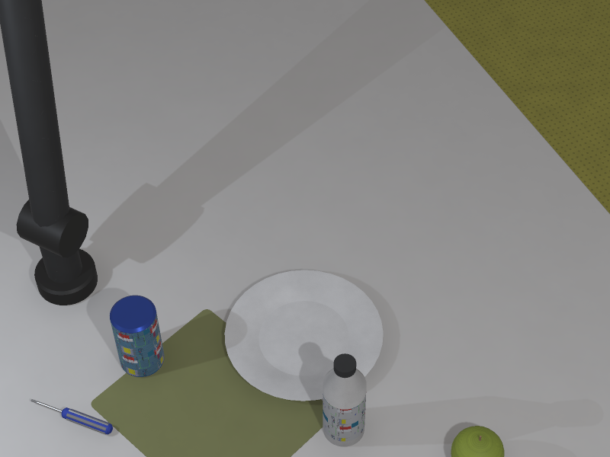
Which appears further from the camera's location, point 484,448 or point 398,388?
point 398,388

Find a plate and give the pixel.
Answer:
(300, 332)

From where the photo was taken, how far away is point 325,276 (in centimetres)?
192.2

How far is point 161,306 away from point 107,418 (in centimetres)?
20.8

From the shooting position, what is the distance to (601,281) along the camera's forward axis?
1.929 m

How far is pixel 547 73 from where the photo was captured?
334.1 centimetres

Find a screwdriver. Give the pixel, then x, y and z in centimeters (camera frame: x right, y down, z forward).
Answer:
(81, 419), at (-31.8, 27.2, 176.7)

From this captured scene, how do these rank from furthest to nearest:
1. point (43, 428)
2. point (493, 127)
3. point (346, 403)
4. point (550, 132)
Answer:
point (550, 132), point (493, 127), point (43, 428), point (346, 403)

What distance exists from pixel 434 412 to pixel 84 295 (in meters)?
0.565

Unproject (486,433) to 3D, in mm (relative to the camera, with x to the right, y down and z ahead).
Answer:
(248, 279, 1688)

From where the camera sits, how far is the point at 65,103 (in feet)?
7.201

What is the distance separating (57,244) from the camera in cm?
179.4

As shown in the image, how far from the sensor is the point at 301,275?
6.317 feet

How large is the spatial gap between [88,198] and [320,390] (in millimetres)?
542

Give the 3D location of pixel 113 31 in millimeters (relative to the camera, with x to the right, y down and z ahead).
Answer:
(-357, -368, 2315)

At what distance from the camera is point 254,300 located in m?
1.899

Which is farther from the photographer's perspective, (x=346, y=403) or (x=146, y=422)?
(x=146, y=422)

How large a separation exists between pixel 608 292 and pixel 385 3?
756mm

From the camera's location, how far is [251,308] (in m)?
1.890
